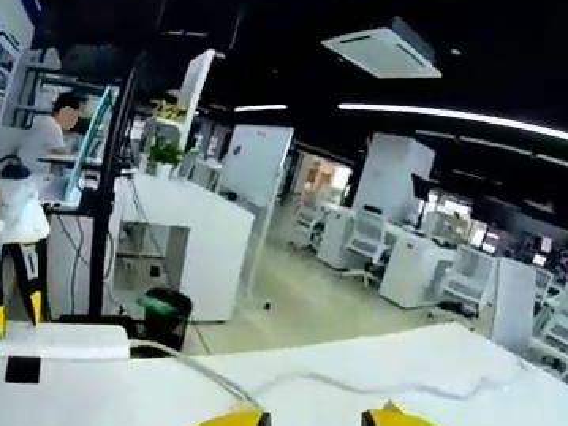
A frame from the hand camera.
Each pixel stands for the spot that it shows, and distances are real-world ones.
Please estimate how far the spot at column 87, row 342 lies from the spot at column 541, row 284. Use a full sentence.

The real-world distance between the spot at column 87, row 342 and the spot at column 541, row 284 is approximately 5.36m.

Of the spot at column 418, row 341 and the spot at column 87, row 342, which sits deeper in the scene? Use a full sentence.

Between the spot at column 87, row 342 and the spot at column 418, row 341, the one that lies farther from the camera is the spot at column 418, row 341.

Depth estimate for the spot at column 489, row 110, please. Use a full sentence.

The spot at column 489, row 110 has a depth from the camera of 3.45m.

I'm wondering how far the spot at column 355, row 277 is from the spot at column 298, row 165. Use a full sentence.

The distance from the spot at column 298, row 165 to the spot at column 355, row 277 is 1.89m.

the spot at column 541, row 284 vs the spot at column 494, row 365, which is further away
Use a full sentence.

Ranking the spot at column 541, row 284 and the spot at column 494, row 365 by depth, the farther comes out as the spot at column 541, row 284.

